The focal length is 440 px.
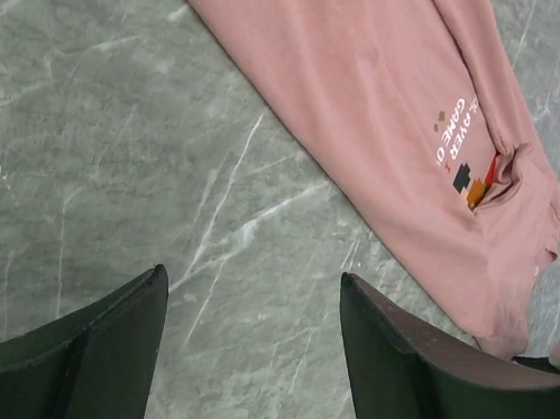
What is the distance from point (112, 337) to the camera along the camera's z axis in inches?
3.85

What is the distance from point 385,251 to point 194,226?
0.19 meters

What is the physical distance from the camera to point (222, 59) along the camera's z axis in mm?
259

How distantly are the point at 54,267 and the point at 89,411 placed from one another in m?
0.14

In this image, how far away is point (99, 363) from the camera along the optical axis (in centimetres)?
9.1

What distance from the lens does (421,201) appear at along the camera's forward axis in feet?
1.31

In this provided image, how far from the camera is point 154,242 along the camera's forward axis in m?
0.24

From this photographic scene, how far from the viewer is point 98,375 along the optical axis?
90mm

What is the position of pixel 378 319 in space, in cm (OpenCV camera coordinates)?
(2.3, 2.5, 10.0)

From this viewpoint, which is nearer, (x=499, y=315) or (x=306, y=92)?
(x=306, y=92)

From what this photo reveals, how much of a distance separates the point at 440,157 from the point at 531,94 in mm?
235

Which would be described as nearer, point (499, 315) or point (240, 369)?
point (240, 369)

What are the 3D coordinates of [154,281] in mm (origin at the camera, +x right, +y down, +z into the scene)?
(-38, 22, 133)

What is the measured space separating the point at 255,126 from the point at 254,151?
0.63 inches

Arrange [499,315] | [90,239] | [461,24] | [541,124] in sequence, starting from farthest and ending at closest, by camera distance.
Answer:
[541,124]
[499,315]
[461,24]
[90,239]

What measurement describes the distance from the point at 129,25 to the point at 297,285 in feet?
0.64

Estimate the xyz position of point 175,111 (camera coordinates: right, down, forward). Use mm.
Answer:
(-57, -54, 242)

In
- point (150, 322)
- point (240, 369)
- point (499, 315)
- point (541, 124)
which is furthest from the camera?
point (541, 124)

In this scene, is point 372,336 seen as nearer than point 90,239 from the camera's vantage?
Yes

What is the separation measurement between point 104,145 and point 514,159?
1.474ft

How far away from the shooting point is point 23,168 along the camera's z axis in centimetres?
19.4

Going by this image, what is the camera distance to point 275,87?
0.28m

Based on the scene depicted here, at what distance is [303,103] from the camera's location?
11.77 inches
